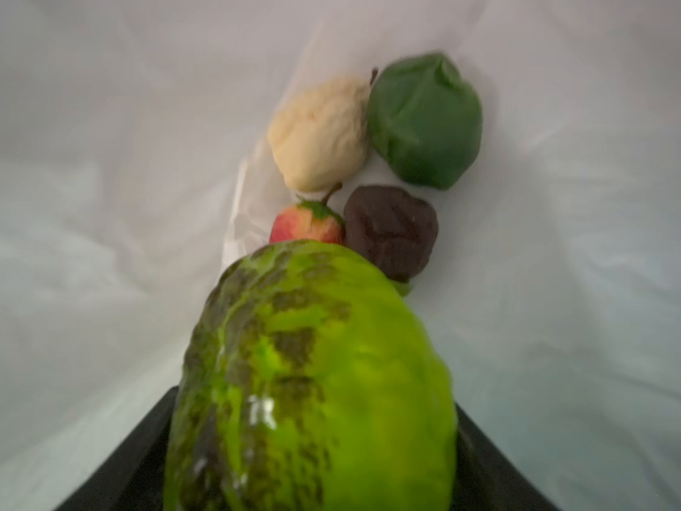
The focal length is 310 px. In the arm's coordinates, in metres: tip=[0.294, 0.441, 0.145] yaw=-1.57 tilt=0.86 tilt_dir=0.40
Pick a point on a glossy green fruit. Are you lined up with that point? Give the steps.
Glossy green fruit: at (312, 381)
Going straight down, the gripper lands at: (307, 408)
Offset right in the image: about 0.017 m
Offset up in the image: about 0.011 m
Image right, in the arm's axes = (cos(yaw), sin(yaw)) = (cos(-1.57), sin(-1.57)) = (0.001, -1.000)
Image up, in the arm's axes = (-sin(yaw), cos(yaw)) = (1.000, 0.001)
Move = offset right * image right + offset up * image up = 0.017 * (0.001, -1.000) + 0.011 * (1.000, 0.001) = (0.011, -0.017) m
Goal = tip + move = (0.294, 0.441) + (0.011, -0.017) = (0.305, 0.424) m
Distance to move = sqrt(0.011^2 + (-0.017)^2) = 0.02025 m
Lined up (within 0.02 m)? 0.02025 >= 0.02, so no
